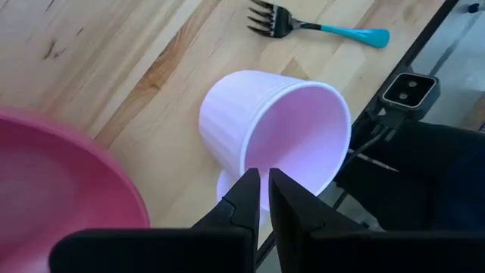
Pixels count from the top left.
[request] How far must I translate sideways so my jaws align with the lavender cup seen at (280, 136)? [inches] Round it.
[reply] 1 to the right
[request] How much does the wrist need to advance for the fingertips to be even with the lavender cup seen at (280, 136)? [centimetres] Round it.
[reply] 11
